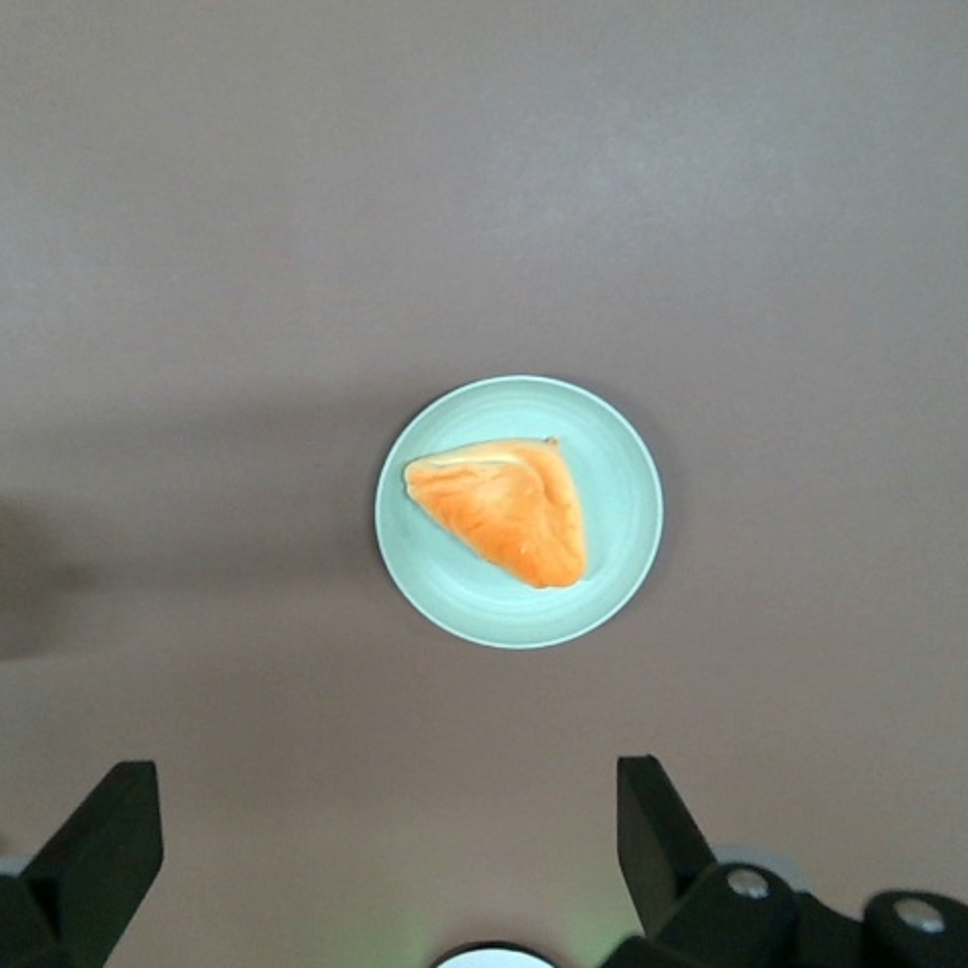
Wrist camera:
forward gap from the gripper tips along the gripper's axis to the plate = 40 centimeters
